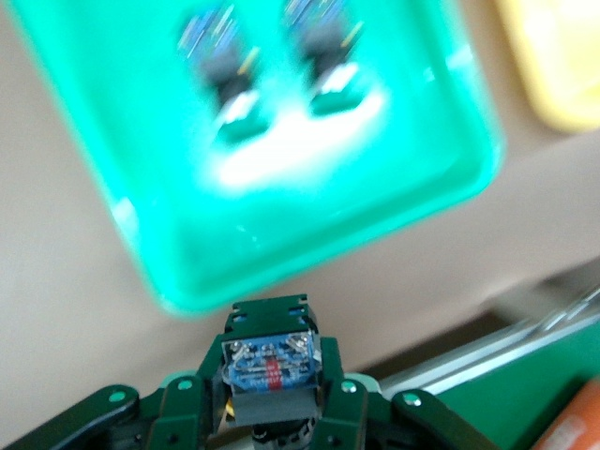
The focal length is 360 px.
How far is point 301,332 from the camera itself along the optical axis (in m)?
0.13

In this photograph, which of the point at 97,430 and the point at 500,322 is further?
the point at 500,322

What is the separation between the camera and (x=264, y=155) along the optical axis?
260 mm

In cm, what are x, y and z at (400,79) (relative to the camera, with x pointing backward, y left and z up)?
(-25.5, -7.0, 10.4)

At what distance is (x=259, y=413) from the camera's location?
0.424 ft

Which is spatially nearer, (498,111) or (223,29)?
(223,29)

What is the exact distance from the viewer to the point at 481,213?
269mm

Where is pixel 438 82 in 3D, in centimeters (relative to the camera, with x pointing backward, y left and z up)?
(-25.0, -9.4, 10.0)

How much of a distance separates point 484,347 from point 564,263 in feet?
0.35

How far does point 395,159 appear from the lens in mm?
262

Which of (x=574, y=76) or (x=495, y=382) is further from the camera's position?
(x=574, y=76)

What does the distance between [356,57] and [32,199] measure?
0.25 m

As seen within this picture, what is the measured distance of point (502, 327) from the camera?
24.7cm

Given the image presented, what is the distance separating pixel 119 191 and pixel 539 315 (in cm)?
28.6

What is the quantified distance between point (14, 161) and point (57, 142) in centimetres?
3.4

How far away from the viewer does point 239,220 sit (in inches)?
10.38

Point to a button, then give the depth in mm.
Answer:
(270, 364), 128 mm

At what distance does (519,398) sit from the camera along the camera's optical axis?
220 millimetres
